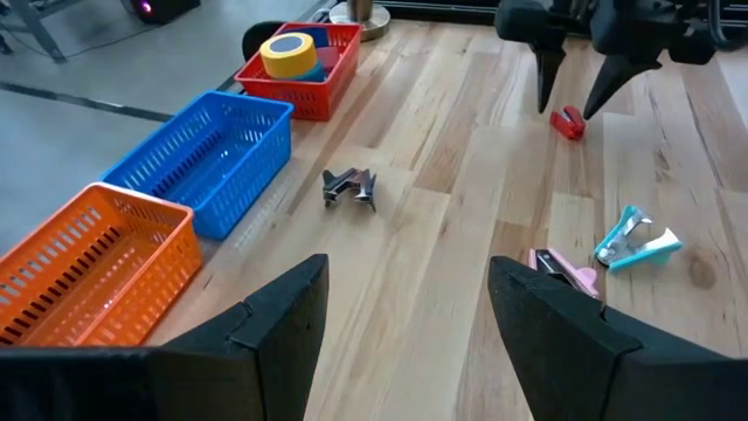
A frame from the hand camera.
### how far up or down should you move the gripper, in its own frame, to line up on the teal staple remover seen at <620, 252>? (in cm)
down 7.1 centimeters

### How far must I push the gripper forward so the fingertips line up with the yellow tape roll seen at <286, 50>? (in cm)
35.6 centimeters

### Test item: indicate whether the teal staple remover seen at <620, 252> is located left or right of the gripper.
right

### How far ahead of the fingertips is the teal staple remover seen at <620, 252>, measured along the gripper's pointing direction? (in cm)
16.8 centimeters

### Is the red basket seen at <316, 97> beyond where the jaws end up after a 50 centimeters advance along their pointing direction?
no

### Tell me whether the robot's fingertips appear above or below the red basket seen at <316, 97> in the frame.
below

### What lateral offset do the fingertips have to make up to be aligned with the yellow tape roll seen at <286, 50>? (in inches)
left 4.4 inches

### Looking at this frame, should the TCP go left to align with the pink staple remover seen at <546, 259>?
no

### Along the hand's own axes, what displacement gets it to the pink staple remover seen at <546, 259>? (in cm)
right 11.9 centimeters, down 7.5 centimeters and forward 16.4 centimeters

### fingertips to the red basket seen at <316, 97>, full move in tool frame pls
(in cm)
left 7.9 centimeters, up 3.4 centimeters and forward 34.4 centimeters

